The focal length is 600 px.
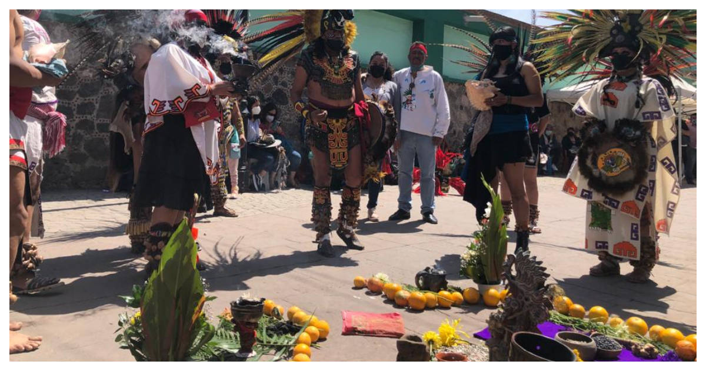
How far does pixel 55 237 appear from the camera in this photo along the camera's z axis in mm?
5883

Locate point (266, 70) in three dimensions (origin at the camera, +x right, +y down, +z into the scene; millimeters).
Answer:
(-843, -1125, 5887)

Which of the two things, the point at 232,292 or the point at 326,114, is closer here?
the point at 232,292

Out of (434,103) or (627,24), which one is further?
(434,103)

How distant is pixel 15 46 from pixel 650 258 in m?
4.63

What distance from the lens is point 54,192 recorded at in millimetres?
9031

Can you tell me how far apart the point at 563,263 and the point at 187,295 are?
3892 millimetres

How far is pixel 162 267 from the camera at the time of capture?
2436 mm

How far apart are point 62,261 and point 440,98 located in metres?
4.67

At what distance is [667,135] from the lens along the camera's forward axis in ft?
15.6

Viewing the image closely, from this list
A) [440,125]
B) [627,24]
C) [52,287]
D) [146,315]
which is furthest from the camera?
[440,125]

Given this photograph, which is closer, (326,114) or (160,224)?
(160,224)

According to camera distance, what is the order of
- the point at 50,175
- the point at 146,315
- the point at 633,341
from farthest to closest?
the point at 50,175
the point at 633,341
the point at 146,315

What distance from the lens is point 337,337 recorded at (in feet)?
11.0

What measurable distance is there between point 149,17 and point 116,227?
310cm

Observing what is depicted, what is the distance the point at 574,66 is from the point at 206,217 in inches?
176

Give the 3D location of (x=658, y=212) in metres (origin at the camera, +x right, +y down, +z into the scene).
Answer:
(2.41, 0.21, 4.75)

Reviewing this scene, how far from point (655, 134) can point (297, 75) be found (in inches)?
119

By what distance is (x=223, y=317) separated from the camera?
3.26 metres

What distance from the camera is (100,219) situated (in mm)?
7066

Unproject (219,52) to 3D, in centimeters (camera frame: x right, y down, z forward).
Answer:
(-101, -101, 455)

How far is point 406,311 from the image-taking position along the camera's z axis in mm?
3904

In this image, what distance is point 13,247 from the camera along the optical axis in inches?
131
